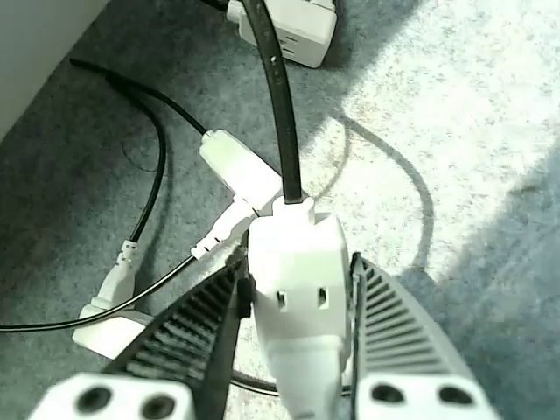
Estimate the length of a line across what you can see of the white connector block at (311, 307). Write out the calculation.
Actual span ≈ 2.9 cm
Opposite edges: (253, 309), (346, 307)
Span in pixels = √((346 − 253)² + (309 − 307)²) = 93 px
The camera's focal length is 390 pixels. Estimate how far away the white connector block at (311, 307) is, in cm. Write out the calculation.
Distance from the camera = focal length × actual span ÷ span in pixels = 390 × 2.9 ÷ 93 = 12.2 cm
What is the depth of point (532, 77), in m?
0.202
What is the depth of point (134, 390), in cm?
7.4
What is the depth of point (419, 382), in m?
0.076
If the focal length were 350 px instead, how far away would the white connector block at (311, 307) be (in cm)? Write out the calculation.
Distance from the camera = focal length × actual span ÷ span in pixels = 350 × 2.9 ÷ 93 = 10.9 cm
